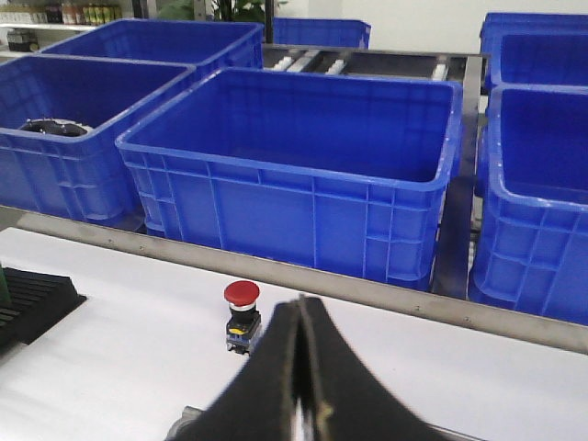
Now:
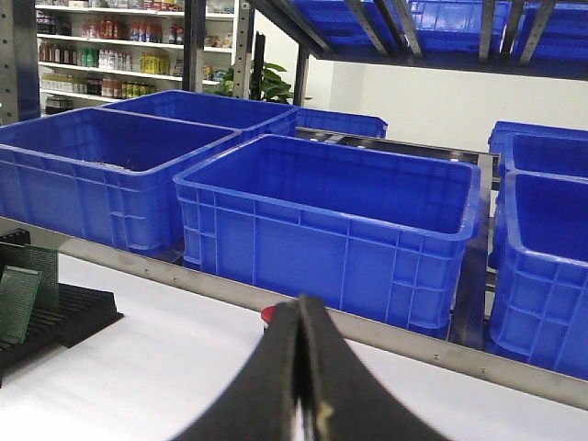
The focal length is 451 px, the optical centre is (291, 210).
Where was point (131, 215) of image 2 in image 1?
[81, 184]
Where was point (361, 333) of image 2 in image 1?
[338, 289]
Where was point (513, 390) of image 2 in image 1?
[498, 337]
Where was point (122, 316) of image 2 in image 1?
[85, 299]
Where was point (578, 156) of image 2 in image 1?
[573, 55]
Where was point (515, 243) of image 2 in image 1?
[497, 187]
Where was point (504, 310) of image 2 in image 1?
[488, 258]
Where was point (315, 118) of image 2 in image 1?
[291, 28]
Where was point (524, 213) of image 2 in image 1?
[512, 133]
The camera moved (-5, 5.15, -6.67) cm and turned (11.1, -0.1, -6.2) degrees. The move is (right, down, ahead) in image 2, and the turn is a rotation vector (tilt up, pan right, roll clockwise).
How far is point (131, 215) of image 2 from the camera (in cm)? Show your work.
Match in image 1: (81, 184)
Lens distortion: small
With the camera's turn undone = (81, 184) rotated by (-11.1, 0.1, 6.2) degrees = (81, 249)
Shift in x = 81 − 131 = -50 px
Pixels from centre = 81 − 291 = -210 px
Depth = (focal length × move right − pixels from centre × move ahead) ÷ shift = (451 × (-5) − (-210) × (-6.67)) ÷ (-50) = (-2255 − 1400.7) ÷ (-50) = -3655.7 ÷ (-50) = 73.1 cm
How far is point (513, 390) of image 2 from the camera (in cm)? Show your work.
Match in image 1: (498, 337)
Lens distortion: small
With the camera's turn undone = (498, 337) rotated by (-11.1, 0.1, 6.2) degrees = (495, 463)
Shift in y = 463 − 390 = 73 px
Pixels from centre = 463 − 210 = 253 px
Depth = (focal length × move down − pixels from centre × move ahead) ÷ shift = (451 × 5.15 − 253 × (-6.67)) ÷ 73 = (2322.65 − (-1687.51)) ÷ 73 = 4010.16 ÷ 73 = 54.9 cm
